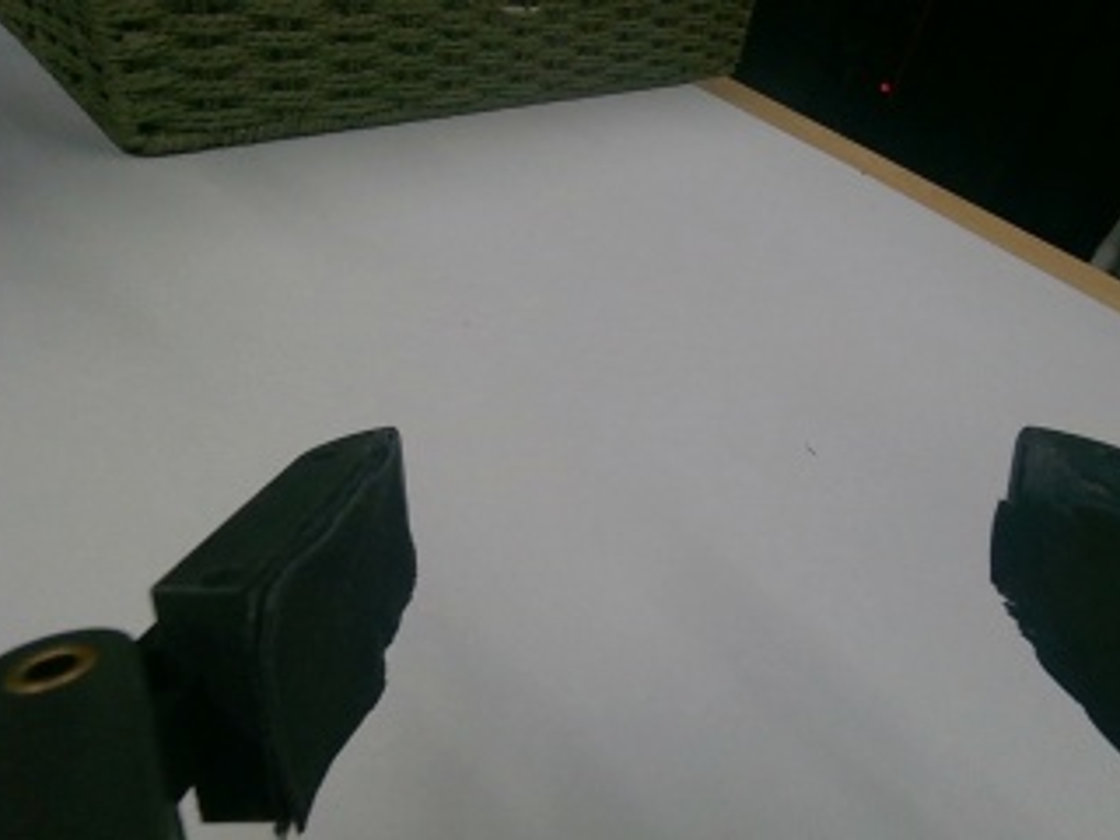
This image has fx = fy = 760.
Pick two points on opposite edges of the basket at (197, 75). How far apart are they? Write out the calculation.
Real span ~ 33.5 cm
Opposite edges: (57, 77), (698, 77)
Span in the image = 698 - 57 = 641 px
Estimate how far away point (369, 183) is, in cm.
31.4
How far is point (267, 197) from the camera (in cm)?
29.0
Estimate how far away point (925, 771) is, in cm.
17.3
